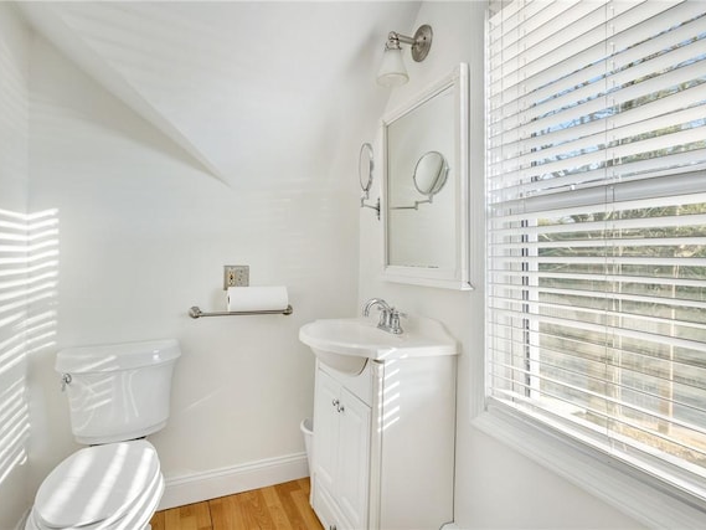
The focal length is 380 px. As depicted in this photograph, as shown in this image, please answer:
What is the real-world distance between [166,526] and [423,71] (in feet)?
7.45

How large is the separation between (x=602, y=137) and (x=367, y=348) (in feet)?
2.94

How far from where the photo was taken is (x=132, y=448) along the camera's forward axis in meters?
1.37

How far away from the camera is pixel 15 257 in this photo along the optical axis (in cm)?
145

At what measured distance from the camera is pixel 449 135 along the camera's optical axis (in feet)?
4.88

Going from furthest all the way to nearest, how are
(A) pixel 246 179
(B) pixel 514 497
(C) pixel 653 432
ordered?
(A) pixel 246 179 > (B) pixel 514 497 > (C) pixel 653 432

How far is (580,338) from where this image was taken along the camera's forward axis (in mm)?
1081

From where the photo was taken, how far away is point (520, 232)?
1.22 meters

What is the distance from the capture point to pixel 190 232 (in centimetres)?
182

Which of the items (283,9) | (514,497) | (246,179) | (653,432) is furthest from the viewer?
(246,179)

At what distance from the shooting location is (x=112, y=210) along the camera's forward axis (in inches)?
66.2

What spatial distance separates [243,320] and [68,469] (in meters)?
0.89

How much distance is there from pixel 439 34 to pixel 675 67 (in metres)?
0.92

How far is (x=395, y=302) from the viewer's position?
73.6 inches

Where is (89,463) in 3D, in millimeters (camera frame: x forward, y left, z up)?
(1262, 889, -670)

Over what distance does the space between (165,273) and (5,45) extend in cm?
103

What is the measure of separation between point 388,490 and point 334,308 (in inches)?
40.1

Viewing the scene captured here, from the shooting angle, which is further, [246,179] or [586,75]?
[246,179]

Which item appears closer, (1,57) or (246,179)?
(1,57)

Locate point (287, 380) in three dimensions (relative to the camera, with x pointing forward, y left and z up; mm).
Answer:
(2047, 356, -621)

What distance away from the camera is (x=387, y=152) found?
6.15ft

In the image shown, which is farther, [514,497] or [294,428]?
[294,428]

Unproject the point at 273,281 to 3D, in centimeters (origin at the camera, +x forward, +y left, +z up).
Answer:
(200, 42, -9)
